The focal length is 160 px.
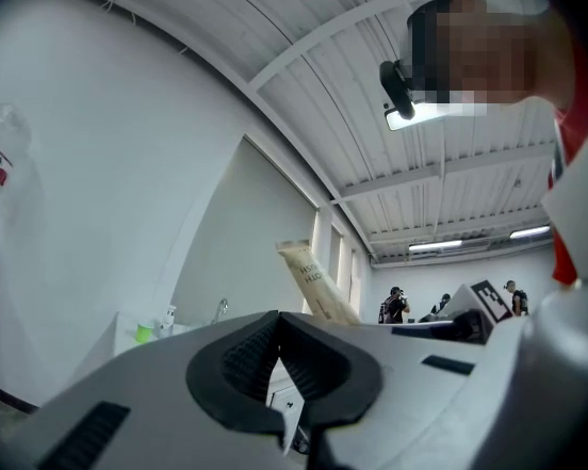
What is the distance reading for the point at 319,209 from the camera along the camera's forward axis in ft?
8.387

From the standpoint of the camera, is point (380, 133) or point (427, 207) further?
point (427, 207)

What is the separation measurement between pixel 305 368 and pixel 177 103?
1.473m

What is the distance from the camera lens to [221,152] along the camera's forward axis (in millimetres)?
1059

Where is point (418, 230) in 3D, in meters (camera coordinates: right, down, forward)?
(2.743, -0.087, 3.129)

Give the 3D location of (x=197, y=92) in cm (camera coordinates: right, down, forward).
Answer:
(-74.8, -116.2, 89.4)

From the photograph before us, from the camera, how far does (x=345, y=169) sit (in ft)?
7.197

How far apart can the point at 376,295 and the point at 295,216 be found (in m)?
3.859

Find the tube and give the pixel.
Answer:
(319, 279)

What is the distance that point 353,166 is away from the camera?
2.114 metres

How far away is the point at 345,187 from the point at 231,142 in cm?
191.2

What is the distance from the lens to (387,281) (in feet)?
14.202

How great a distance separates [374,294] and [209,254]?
4.713 m

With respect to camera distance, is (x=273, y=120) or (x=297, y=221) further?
(x=297, y=221)

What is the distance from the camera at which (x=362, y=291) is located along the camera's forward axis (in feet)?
11.686

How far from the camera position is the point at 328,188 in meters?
2.301

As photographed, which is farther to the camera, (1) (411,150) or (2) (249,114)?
(1) (411,150)

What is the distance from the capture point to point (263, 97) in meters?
1.253
